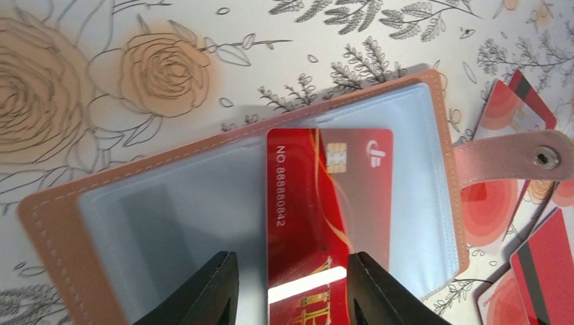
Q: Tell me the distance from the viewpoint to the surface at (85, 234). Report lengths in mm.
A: ~86 millimetres
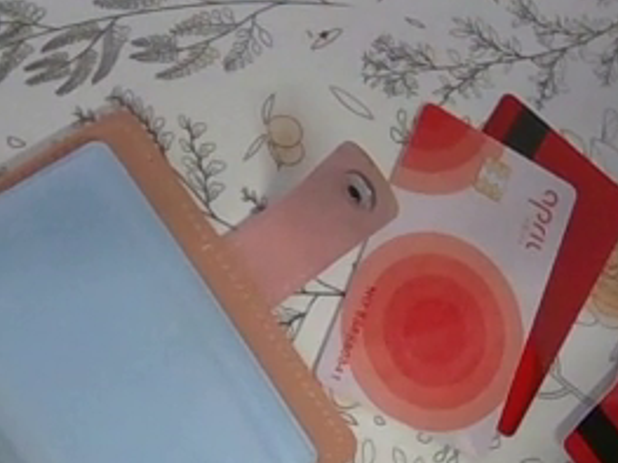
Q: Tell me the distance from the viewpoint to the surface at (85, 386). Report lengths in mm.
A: ~230 millimetres
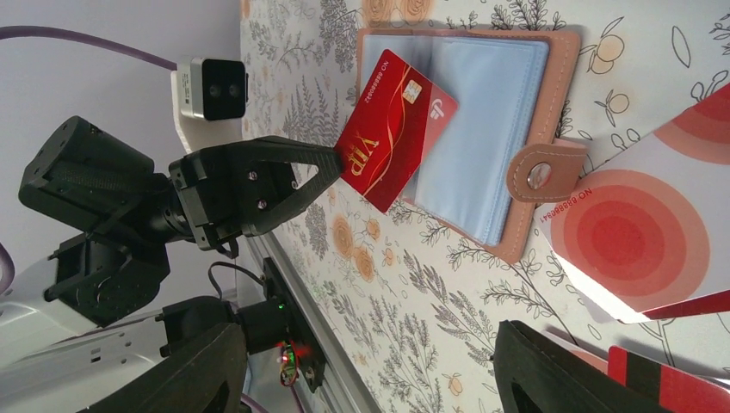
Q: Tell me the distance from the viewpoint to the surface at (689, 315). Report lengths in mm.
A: ~126 millimetres
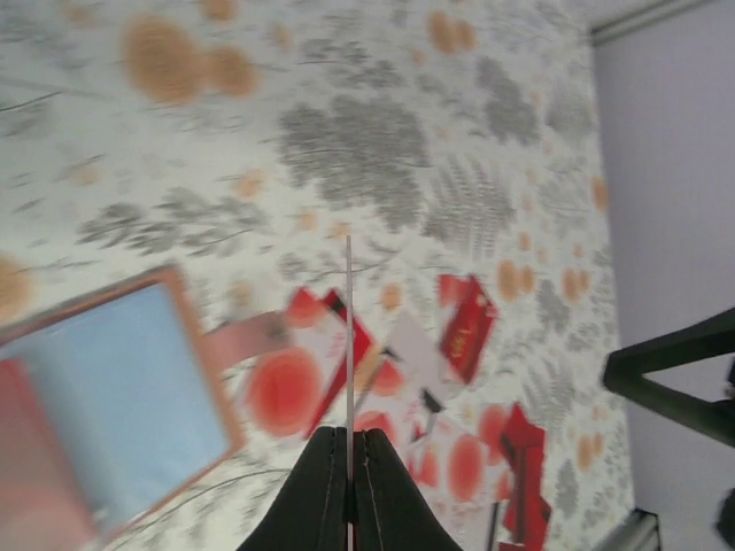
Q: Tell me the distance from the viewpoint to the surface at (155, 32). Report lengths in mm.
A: ~254 millimetres
